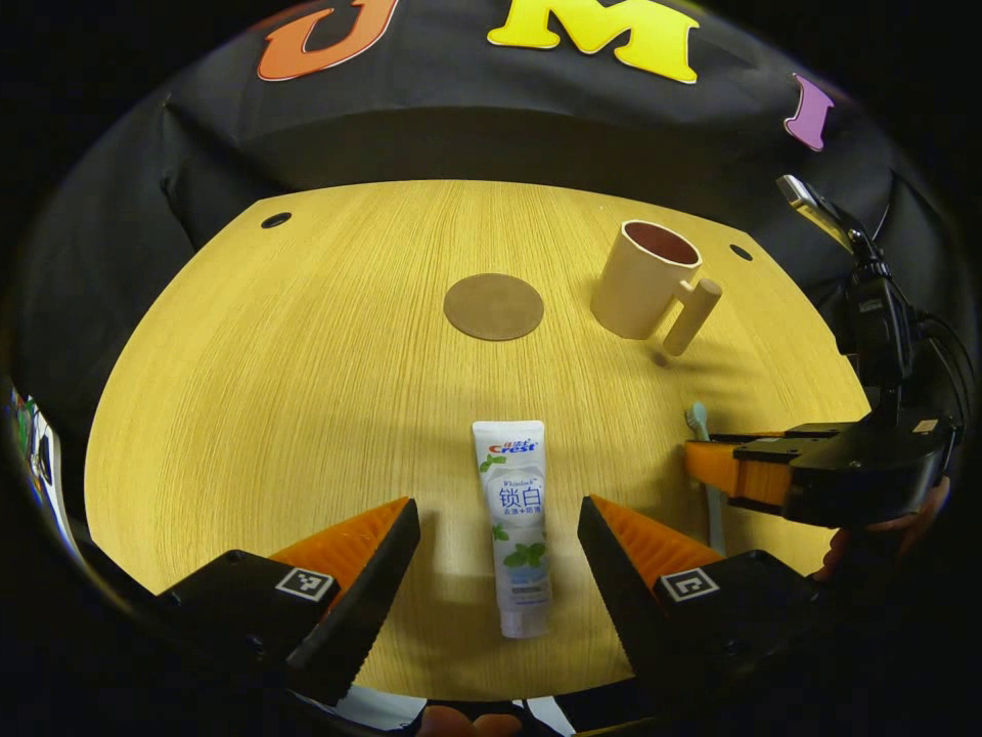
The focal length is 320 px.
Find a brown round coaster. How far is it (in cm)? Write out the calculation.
Pixel: (492, 300)
Edges: (444, 307), (543, 307)
Apparent size = 543 − 444 = 99 px
Actual size ≈ 8.3 cm
Depth = focal length × actual size / apparent size = 320 × 8.3 / 99 = 26.8 cm
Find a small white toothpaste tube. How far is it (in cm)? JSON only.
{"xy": [510, 441], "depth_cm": 18.1}
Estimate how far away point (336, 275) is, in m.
0.27
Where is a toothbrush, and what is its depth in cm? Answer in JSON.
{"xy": [697, 416], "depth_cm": 21.2}
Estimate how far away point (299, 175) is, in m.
0.36
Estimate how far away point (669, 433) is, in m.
0.21
